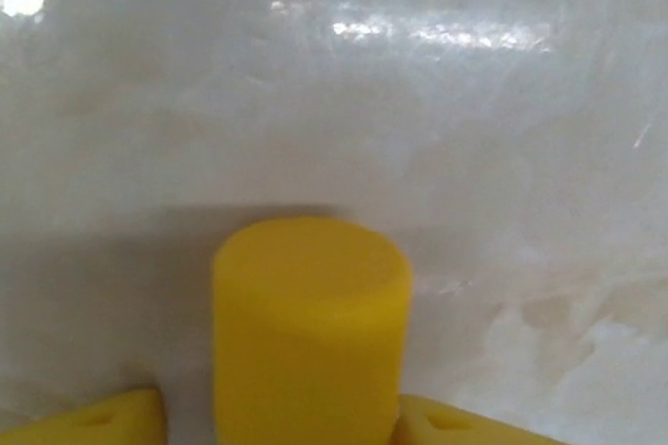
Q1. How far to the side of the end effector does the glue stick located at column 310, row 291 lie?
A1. 0.004 metres to the right, roughly.

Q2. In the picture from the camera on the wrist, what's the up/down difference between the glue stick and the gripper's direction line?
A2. The glue stick is 0.036 metres up.

